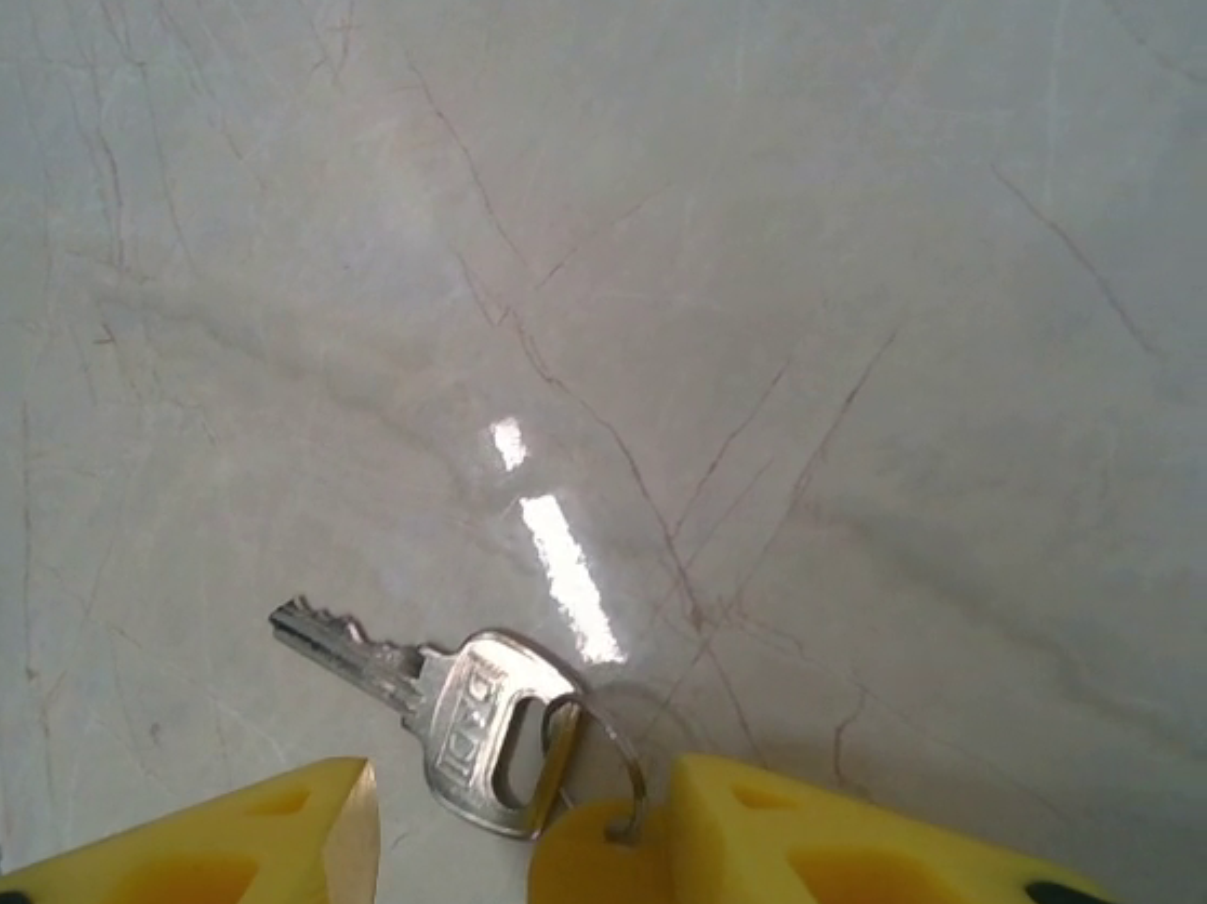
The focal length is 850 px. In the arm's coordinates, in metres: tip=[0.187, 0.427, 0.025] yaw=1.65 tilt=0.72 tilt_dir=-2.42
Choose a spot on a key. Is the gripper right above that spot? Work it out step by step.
Key: at (459, 699)
Going straight down, the gripper lands at: (568, 774)
Offset right in the picture ≈ -0.015 m
Offset up in the picture ≈ 0.008 m
Picture right, in the arm's axes = (cos(yaw), sin(yaw)) = (cos(1.65), sin(1.65)) = (-0.079, 0.997)
Picture up, in the arm's axes = (-sin(yaw), cos(yaw)) = (-0.997, -0.079)
Move = offset right × picture right + offset up × picture up = -0.015 × (-0.079, 0.997) + 0.008 × (-0.997, -0.079) = (-0.007, -0.016) m
New position = tip + move = (0.187, 0.427) + (-0.007, -0.016) = (0.180, 0.411) m
Length of the move = √((-0.007)² + (-0.016)²) = 0.017 m
Lined up (within 0.02 m)? 0.017 < 0.02, so yes
